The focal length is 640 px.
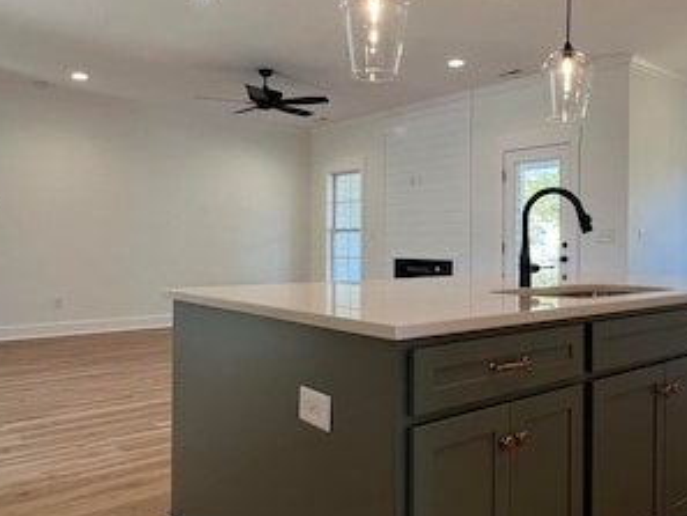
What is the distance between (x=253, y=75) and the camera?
6.43 meters

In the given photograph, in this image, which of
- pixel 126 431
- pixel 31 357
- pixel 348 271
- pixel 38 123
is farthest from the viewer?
pixel 348 271

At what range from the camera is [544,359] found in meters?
1.69

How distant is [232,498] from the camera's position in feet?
6.73

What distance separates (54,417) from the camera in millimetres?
4150

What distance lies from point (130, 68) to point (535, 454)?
5794mm

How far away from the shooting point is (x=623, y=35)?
4.74m

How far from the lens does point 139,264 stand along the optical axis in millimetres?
8073

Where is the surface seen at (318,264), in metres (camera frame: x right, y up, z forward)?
(-0.30, -0.09, 9.26)

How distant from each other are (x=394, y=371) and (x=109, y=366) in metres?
4.87

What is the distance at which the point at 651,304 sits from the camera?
2005mm

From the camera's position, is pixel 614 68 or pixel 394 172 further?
pixel 394 172

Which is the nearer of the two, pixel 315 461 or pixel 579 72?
pixel 315 461

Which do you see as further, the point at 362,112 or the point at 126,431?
the point at 362,112

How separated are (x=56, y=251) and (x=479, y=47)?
5.16 m

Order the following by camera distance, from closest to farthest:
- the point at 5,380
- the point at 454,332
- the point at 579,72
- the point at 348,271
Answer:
the point at 454,332, the point at 579,72, the point at 5,380, the point at 348,271

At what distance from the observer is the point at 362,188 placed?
27.6 ft

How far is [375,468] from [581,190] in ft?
16.1

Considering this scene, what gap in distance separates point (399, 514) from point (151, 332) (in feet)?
22.5

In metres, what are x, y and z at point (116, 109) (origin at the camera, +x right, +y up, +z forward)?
(-2.60, 1.75, 7.83)

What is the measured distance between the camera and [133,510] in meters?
2.75

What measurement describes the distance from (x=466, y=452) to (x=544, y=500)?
0.38 meters

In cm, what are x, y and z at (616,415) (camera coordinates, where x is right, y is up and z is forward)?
(85, -49, 192)
